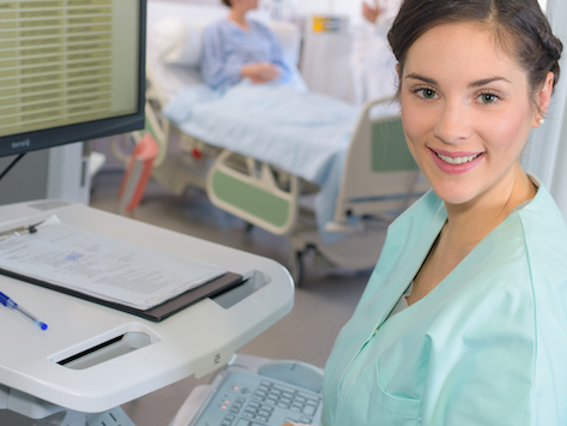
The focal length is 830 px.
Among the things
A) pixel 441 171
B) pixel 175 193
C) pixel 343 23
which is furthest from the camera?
pixel 343 23

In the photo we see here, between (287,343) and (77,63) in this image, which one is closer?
(77,63)

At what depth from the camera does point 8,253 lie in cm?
137

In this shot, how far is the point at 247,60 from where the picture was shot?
4.55 meters

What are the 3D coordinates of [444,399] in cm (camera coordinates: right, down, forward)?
(16, 18, 82)

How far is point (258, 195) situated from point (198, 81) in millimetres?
1045

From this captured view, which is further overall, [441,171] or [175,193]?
[175,193]

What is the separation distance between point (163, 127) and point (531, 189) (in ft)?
11.6

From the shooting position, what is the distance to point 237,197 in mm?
3909

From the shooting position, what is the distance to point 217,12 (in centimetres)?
504

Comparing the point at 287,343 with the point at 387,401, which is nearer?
the point at 387,401

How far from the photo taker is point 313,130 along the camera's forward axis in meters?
3.78

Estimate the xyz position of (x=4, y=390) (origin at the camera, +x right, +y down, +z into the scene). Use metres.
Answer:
(-0.35, 0.22, 1.06)

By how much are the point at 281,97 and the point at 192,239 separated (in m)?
2.75

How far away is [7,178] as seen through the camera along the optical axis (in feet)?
6.35

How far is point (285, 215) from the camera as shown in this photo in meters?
3.68

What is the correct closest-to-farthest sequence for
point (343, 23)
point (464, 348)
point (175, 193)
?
1. point (464, 348)
2. point (175, 193)
3. point (343, 23)

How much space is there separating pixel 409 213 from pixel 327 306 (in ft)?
7.25

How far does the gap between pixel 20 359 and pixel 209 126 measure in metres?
3.07

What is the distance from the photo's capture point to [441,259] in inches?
43.3

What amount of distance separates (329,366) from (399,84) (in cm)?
38

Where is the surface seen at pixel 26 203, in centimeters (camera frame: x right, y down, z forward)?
(-51, -2, 167)

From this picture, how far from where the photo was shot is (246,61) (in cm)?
454
